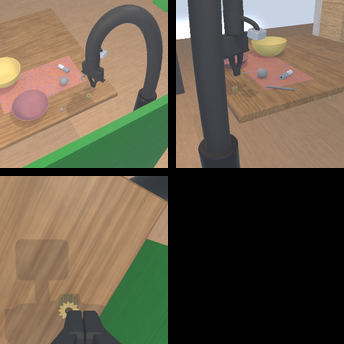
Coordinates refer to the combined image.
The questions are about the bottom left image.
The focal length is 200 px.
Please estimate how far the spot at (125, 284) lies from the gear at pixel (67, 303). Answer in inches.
31.8 inches
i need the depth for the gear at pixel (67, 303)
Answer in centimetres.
20.2 centimetres
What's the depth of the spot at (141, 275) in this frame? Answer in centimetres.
87.6 centimetres
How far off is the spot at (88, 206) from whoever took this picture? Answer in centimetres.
20.2 centimetres
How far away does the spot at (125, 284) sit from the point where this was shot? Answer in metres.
0.978 metres
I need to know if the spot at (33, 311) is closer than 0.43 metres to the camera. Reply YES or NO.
YES
